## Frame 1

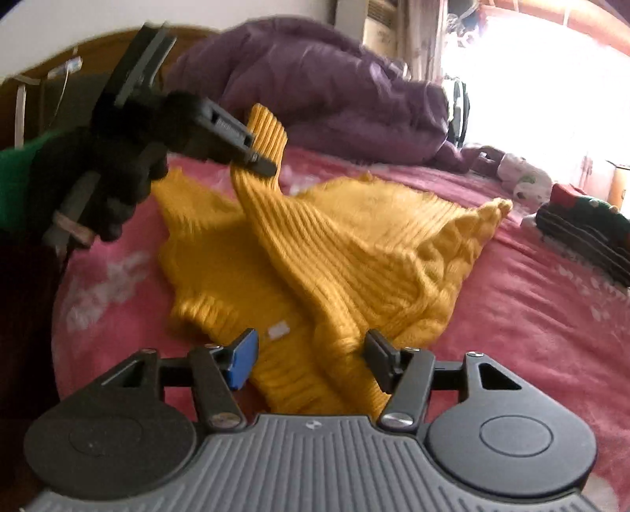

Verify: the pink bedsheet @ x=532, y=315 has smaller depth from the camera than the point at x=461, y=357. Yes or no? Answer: No
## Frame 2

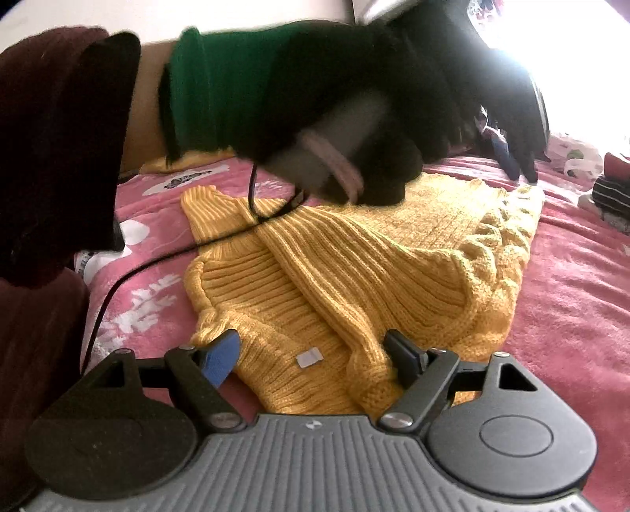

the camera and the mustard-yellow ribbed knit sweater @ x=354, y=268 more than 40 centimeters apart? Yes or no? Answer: No
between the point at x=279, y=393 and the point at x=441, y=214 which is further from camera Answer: The point at x=441, y=214
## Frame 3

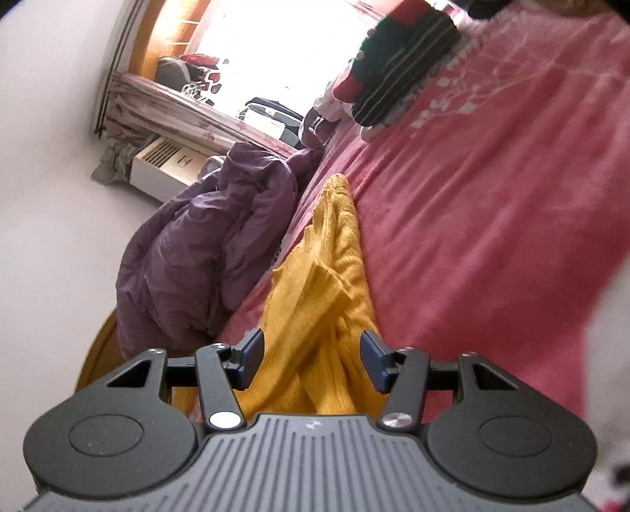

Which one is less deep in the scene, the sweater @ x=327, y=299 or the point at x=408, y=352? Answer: The point at x=408, y=352
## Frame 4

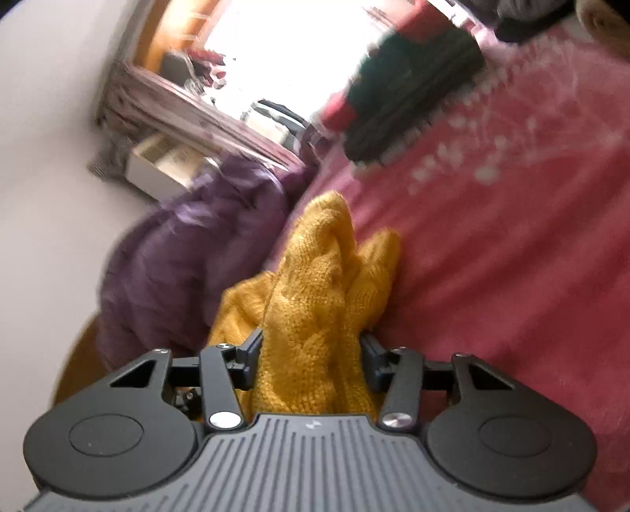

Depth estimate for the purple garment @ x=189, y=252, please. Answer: 76.6 centimeters
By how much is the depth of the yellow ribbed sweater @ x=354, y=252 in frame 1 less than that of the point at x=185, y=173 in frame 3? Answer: 186.2 centimeters
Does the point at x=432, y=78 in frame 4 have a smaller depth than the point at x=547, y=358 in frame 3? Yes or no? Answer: No
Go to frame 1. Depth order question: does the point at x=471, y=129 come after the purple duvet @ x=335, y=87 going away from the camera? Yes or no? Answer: Yes
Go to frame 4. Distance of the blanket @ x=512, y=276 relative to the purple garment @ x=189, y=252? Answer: 78.3 centimeters
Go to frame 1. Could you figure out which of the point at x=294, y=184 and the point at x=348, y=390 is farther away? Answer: The point at x=294, y=184
